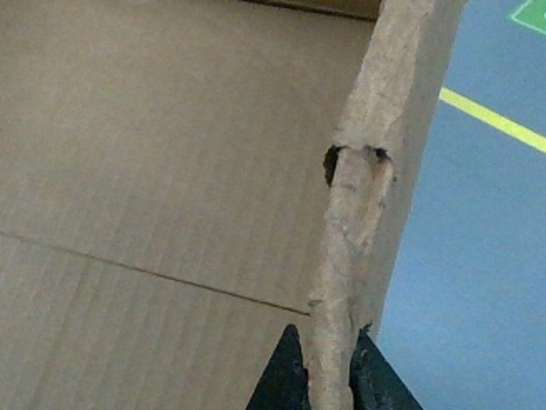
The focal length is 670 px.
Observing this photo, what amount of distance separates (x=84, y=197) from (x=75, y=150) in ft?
0.084

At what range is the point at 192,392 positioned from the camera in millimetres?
252

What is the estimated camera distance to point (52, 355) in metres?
0.261

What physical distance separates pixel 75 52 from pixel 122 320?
14.2cm

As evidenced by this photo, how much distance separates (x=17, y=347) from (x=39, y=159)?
88mm

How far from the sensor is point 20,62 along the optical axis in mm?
327

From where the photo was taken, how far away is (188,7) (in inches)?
13.01

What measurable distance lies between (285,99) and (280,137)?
0.79 inches

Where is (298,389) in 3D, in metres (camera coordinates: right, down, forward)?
(0.003, 0.022, 0.080)

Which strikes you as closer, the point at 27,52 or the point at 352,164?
the point at 352,164

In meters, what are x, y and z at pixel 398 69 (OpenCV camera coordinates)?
(0.016, -0.018, 0.087)

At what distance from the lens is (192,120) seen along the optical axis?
1.004ft

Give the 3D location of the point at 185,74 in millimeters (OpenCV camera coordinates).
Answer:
(-42, -63, 317)

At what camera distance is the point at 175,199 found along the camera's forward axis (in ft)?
0.947

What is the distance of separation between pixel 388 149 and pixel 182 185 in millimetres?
215

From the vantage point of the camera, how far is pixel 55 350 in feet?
0.856

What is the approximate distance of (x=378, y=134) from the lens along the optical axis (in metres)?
0.083

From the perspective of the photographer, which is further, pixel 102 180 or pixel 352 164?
pixel 102 180

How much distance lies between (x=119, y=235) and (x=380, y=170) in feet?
0.704

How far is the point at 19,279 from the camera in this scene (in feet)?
0.905

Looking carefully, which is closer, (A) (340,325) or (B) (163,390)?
(A) (340,325)
